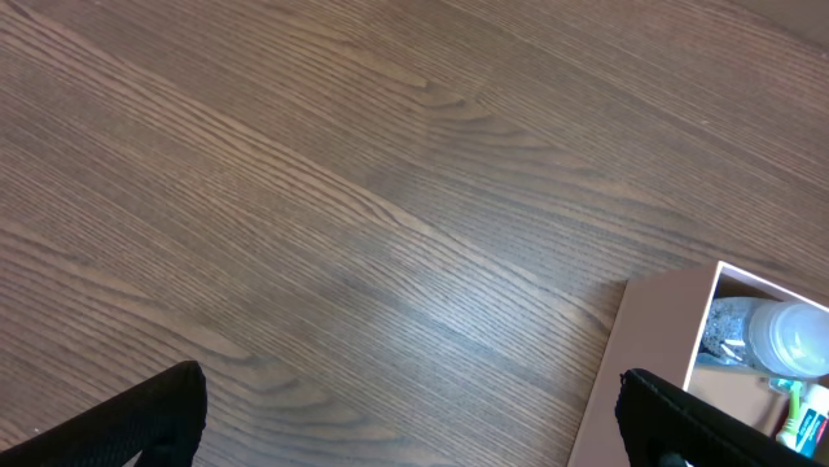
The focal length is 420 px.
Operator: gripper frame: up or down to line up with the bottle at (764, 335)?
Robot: down
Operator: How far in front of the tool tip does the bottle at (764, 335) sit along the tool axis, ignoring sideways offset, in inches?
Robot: 4.8 inches
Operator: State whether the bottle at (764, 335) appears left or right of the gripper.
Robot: right
